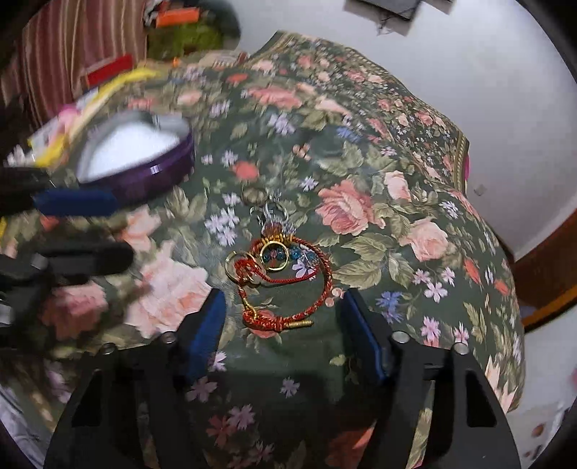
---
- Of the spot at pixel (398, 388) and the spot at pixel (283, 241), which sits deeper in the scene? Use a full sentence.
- Of the spot at pixel (398, 388) and the spot at pixel (283, 241), the one with the larger depth is the spot at pixel (283, 241).
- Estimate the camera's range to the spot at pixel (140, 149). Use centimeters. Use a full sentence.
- The camera is separated from the spot at pixel (140, 149) by 13.7 cm.
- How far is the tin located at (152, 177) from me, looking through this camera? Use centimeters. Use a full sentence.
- The tin located at (152, 177) has a depth from the camera of 13.4 cm.
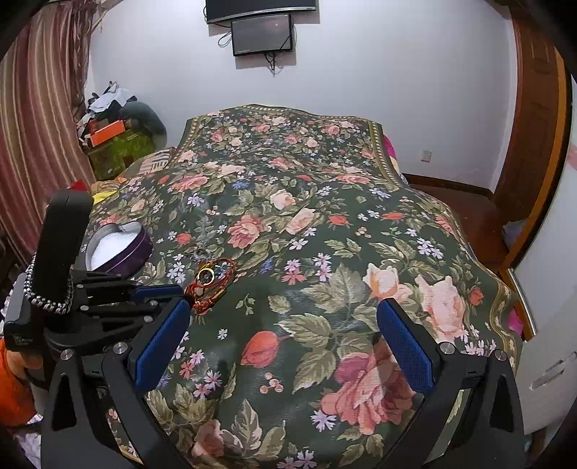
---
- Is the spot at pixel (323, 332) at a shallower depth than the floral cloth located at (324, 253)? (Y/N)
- Y
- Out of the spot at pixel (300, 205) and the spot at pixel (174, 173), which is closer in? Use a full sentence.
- Between the spot at pixel (300, 205) and the spot at pixel (174, 173), the one closer to the camera is the spot at pixel (300, 205).
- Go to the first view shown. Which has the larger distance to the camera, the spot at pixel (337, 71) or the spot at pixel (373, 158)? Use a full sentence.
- Of the spot at pixel (337, 71) and the spot at pixel (373, 158), the more remote from the camera is the spot at pixel (337, 71).
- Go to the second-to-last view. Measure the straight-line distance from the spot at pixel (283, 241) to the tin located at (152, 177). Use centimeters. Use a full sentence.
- The spot at pixel (283, 241) and the tin located at (152, 177) are 10.4 cm apart.
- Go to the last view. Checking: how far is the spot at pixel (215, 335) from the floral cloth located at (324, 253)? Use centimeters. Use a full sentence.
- The real-world distance between the spot at pixel (215, 335) and the floral cloth located at (324, 253) is approximately 10.9 cm.
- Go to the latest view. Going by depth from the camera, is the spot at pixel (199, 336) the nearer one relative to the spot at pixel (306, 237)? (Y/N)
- Y
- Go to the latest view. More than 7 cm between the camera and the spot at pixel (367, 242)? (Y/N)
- Y
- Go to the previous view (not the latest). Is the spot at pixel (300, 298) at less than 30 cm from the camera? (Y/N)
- Y
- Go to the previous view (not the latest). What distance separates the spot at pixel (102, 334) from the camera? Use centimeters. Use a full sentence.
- In camera coordinates, the spot at pixel (102, 334) has a depth of 8.9 cm.
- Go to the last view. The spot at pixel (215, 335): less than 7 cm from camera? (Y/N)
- N
